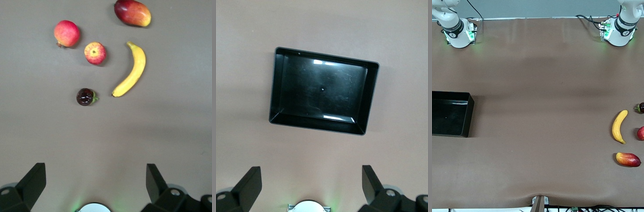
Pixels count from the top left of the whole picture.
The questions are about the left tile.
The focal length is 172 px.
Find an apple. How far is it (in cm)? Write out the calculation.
Location: (95, 53)
Edge pixels: (87, 45), (103, 61)
Size in pixels = sqrt((103 - 87)**2 + (61 - 45)**2) = 23 px
True size ~ 6.9 cm
Distance = focal length * true size / size in pixels = 172 * 6.9 / 23 = 51.6 cm
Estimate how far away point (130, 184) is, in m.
0.684
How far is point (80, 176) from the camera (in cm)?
69.0
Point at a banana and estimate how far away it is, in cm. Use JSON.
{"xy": [132, 71], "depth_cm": 56.6}
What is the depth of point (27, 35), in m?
0.596
